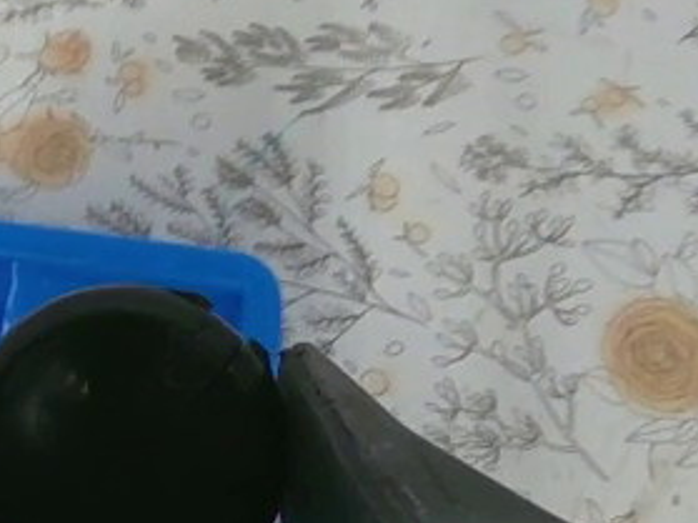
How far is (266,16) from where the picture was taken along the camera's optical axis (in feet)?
1.327

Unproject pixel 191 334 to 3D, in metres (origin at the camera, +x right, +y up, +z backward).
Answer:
(-0.020, -0.009, -0.133)

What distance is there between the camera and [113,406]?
0.424ft

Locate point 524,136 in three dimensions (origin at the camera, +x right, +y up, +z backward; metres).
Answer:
(0.060, 0.045, -0.406)

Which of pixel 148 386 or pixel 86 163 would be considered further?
pixel 86 163

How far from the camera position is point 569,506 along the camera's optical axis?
0.377 meters

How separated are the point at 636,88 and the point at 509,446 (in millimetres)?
139

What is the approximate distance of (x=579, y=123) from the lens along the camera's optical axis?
0.410 m

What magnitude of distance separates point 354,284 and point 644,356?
100 mm

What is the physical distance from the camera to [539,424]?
382mm

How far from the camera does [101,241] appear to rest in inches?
11.44

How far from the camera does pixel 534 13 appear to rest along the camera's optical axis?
0.418 metres

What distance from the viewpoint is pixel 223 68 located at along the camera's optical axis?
397mm

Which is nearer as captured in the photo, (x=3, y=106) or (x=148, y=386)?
(x=148, y=386)

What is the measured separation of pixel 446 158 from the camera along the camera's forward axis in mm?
400

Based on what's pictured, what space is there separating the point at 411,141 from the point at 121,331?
27.9 centimetres

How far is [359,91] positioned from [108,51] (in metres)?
0.093

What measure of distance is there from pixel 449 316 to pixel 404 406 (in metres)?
0.035

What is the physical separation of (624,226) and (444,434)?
98mm

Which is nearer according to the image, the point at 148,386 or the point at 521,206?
the point at 148,386

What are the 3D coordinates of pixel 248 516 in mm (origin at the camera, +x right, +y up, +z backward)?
(-13, -31, -133)
